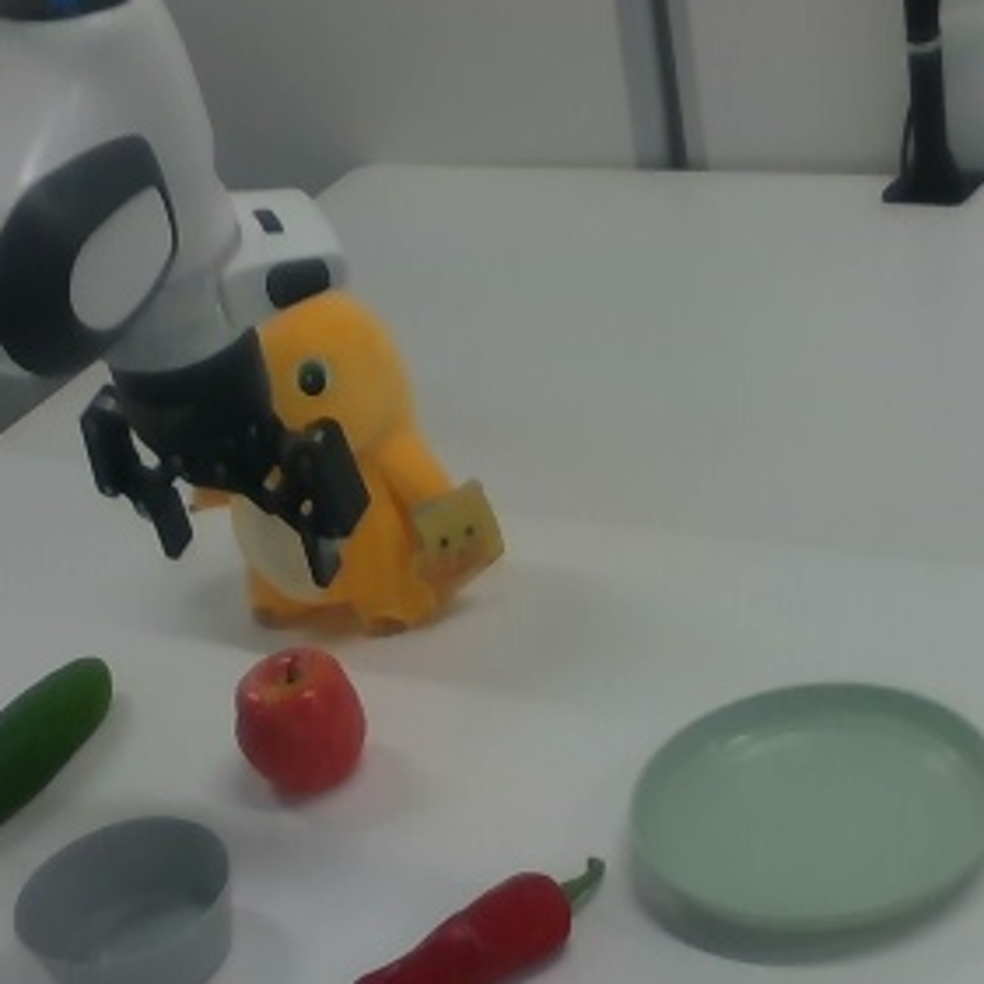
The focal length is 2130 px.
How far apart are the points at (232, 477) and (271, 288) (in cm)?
11.4
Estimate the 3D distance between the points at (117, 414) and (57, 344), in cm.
21.5
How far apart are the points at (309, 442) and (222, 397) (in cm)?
5.1
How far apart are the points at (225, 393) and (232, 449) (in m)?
0.049
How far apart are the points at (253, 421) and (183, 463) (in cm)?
5.3
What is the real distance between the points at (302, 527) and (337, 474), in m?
0.040
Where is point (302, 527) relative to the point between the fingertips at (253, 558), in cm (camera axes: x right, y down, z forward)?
3.2, -1.4, -5.9
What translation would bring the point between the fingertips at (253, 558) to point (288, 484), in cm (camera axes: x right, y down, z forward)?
2.5, -3.6, -6.2
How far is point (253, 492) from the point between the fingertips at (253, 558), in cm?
8.0
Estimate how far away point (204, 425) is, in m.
1.035
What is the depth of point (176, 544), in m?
1.161
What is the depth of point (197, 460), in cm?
108.9
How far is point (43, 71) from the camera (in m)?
0.880
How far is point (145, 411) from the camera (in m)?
1.035
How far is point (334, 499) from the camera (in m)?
1.069
